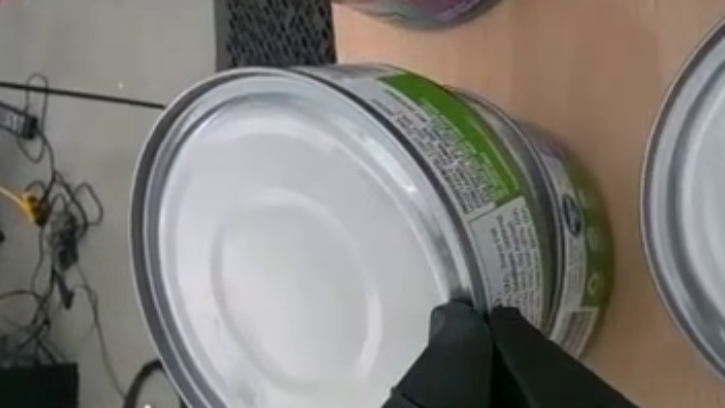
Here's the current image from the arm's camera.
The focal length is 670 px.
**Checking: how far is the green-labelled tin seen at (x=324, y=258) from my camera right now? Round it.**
about 0.12m

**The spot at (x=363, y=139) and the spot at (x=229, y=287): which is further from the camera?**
the spot at (x=229, y=287)

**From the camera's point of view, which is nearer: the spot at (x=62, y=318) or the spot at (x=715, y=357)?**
the spot at (x=715, y=357)

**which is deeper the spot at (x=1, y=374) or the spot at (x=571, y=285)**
the spot at (x=1, y=374)

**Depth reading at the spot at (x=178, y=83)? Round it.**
about 1.87m

